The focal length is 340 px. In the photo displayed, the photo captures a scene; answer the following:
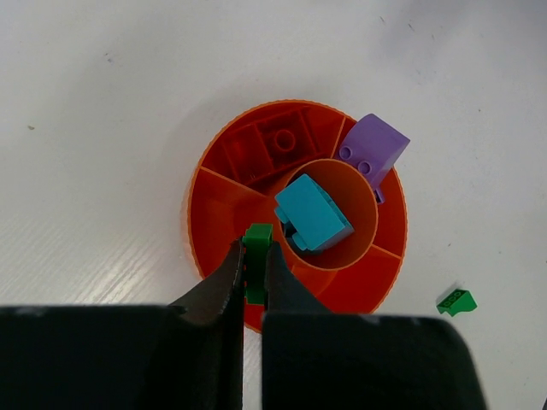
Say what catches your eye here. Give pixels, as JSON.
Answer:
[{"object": "bowl", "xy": [195, 224]}, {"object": "green brick", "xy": [255, 256]}]

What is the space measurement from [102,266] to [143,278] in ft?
0.102

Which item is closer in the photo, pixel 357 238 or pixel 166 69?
pixel 357 238

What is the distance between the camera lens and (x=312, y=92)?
32.1 centimetres

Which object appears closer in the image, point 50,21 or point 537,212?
point 50,21

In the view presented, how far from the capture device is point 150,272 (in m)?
0.263

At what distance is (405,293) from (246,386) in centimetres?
28.1

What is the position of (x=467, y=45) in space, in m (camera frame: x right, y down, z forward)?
(0.228, -0.188, 0.385)

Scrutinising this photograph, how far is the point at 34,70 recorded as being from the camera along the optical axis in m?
0.255

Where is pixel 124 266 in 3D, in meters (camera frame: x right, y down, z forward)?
(-0.115, 0.046, 0.258)

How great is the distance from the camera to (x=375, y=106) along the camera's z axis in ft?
1.114

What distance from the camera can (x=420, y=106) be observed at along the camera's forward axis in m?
0.356

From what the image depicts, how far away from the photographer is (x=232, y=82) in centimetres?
29.9

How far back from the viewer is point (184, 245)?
27.2 centimetres

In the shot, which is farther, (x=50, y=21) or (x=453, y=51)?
(x=453, y=51)

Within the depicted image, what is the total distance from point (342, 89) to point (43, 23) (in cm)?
26.1

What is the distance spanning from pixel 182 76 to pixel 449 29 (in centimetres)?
31.1

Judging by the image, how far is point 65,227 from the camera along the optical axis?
24.9cm
